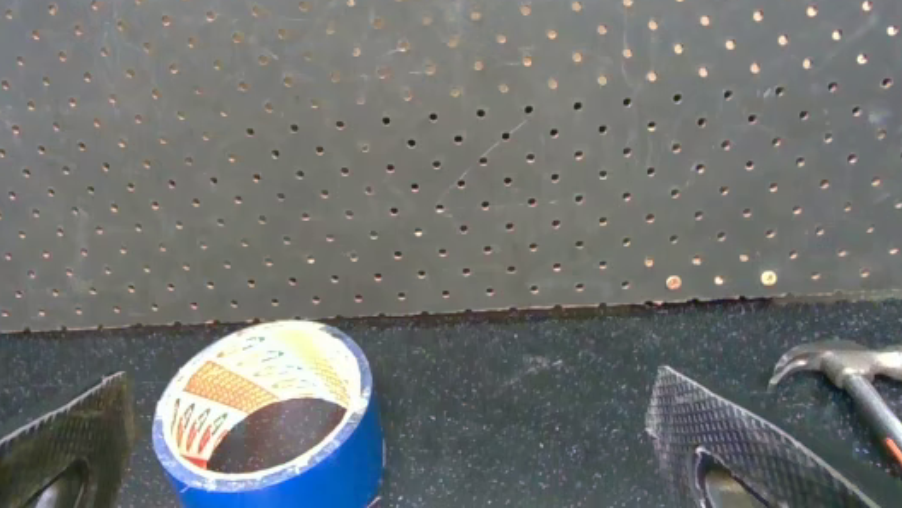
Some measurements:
From the camera's view, which way would the tape roll have to be slid to move it toward the gripper, right or left?
A: left
B: right
B: right
If the arm reached for the image centre instead of the tape roll, which way would it be off from the tape roll, left or right?
A: left
B: right
B: right
